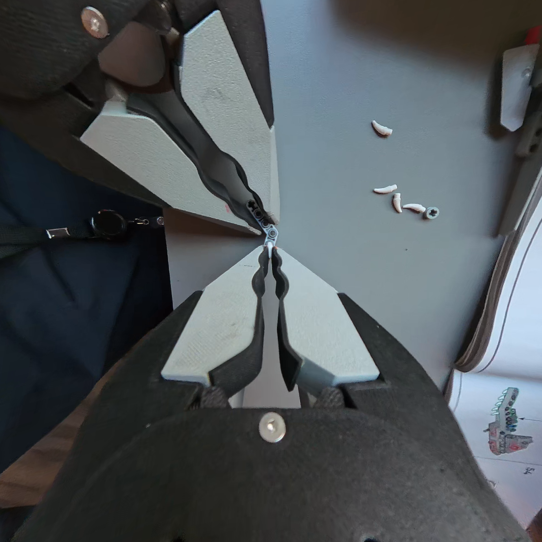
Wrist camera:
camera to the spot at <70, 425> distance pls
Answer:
134.7 cm
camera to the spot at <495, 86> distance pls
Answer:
12.6 cm
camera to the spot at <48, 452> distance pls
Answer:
142.6 cm
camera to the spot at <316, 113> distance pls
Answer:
14.0 cm
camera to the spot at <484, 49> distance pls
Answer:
12.2 cm
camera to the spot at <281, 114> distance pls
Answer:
14.2 cm
